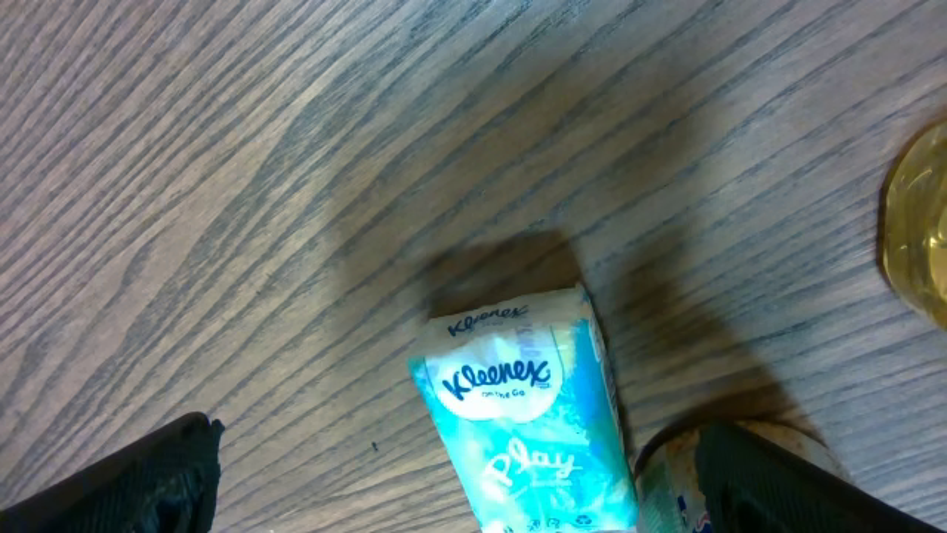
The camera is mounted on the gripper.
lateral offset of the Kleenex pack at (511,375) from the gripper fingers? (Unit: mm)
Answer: 11 right
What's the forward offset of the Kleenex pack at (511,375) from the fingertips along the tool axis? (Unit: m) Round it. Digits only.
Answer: 0.03
